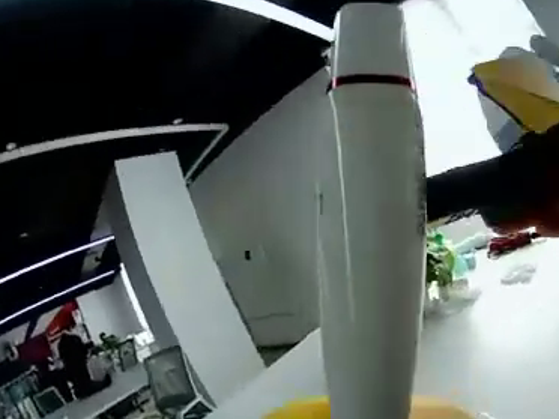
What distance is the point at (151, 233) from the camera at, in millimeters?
2836 millimeters
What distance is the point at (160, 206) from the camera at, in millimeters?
2993 millimeters
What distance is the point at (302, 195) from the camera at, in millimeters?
3082 millimeters
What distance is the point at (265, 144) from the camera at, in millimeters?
3345 millimeters
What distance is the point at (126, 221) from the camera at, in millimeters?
2813 millimeters
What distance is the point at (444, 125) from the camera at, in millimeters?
2162 millimeters
